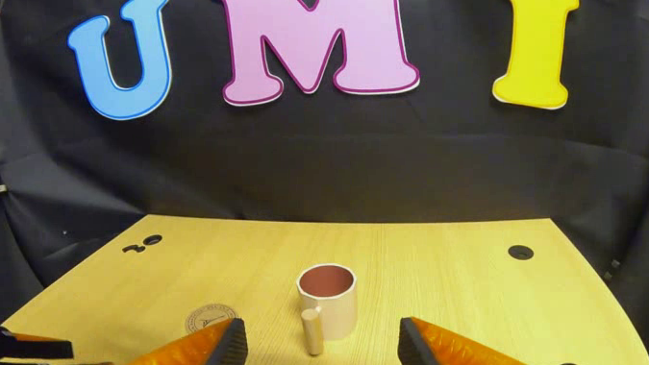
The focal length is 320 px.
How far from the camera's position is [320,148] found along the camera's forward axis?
0.609 metres

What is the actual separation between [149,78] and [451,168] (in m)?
0.661

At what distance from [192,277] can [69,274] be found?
35.5 cm

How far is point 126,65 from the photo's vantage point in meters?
0.526

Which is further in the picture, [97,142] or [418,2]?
[97,142]

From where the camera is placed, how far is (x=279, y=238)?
0.687 m

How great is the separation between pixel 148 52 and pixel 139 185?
42.0 cm

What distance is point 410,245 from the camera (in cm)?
60.2

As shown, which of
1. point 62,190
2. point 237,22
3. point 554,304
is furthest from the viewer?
point 62,190

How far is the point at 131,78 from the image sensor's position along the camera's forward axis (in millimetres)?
542

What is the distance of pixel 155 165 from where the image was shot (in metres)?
0.701

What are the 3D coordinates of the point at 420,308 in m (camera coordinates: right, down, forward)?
(0.148, 0.218, 0.423)

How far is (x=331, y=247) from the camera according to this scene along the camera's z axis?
2.069ft

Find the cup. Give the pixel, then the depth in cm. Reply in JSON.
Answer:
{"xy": [328, 301], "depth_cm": 34.9}

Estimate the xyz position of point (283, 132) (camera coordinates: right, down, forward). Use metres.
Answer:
(-0.080, -0.112, 0.596)

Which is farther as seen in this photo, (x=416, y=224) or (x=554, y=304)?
(x=416, y=224)

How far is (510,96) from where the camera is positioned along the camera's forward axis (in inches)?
19.33

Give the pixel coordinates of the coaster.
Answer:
[209, 318]

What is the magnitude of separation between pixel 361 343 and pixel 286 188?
41.7 cm
